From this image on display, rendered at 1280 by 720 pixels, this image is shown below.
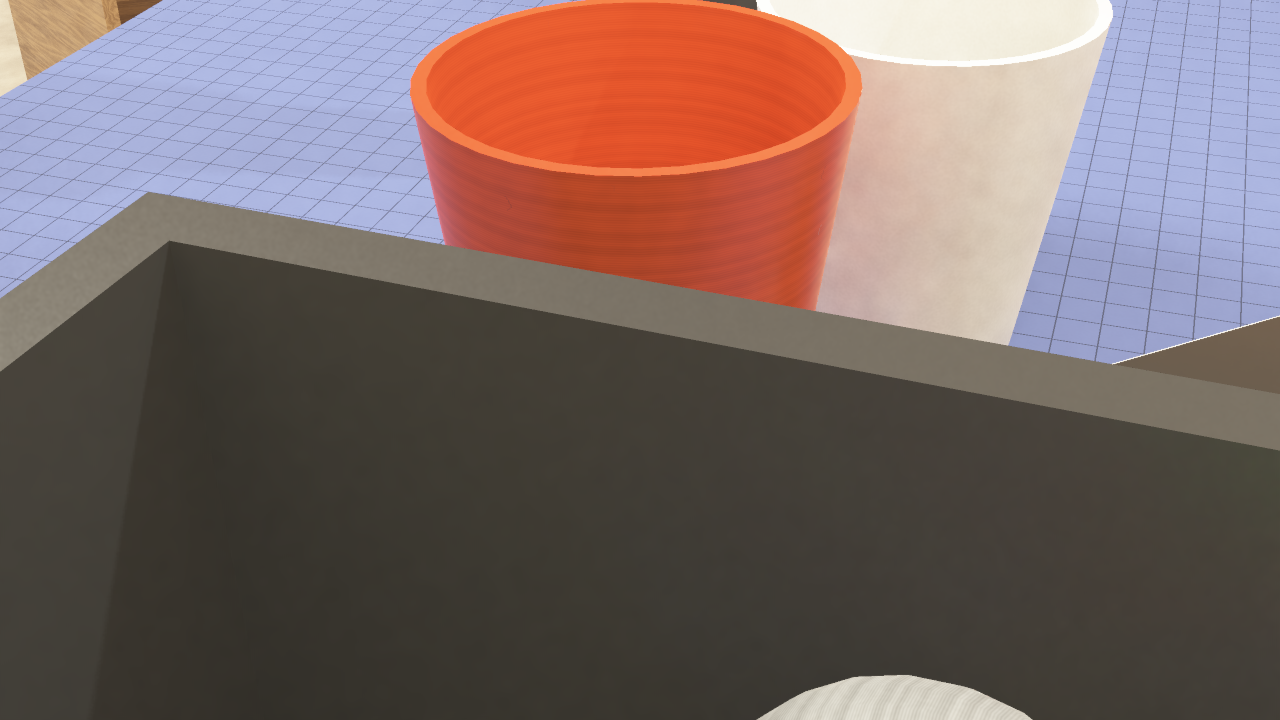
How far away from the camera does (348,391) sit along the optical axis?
207 millimetres

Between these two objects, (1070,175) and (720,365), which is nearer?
(720,365)

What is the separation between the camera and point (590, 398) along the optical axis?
19.2 centimetres

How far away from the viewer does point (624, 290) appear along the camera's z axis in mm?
192

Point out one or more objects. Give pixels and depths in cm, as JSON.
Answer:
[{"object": "cup", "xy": [951, 152], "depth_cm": 34.3}]

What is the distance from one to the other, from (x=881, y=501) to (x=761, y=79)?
158 millimetres

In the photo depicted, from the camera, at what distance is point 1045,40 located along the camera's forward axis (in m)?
0.385

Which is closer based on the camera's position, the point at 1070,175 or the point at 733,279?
the point at 733,279

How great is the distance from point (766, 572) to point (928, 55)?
0.242 meters

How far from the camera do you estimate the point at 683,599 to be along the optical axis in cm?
20.5

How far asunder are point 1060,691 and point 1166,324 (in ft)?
0.796

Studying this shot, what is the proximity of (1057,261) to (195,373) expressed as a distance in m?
0.289

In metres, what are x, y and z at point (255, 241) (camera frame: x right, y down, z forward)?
(-0.050, -0.016, 0.203)

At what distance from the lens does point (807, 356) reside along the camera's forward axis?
7.05 inches

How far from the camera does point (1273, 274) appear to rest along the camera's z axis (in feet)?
1.419

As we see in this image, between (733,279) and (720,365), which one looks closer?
(720,365)

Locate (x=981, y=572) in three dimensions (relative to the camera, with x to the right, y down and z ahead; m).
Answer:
(0.041, 0.025, 0.185)

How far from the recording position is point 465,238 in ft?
0.938
